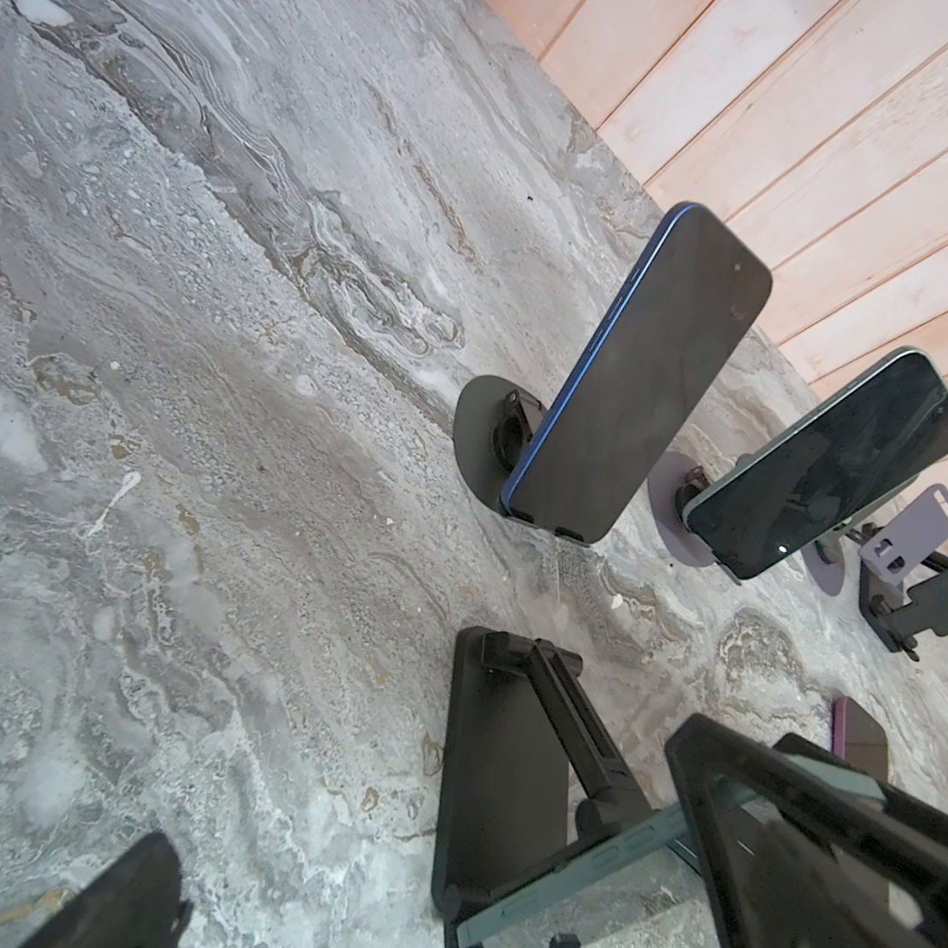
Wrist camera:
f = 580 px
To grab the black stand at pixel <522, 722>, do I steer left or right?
Right.
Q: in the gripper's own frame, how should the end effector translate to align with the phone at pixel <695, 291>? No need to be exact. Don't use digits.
Ten centimetres right, six centimetres up.
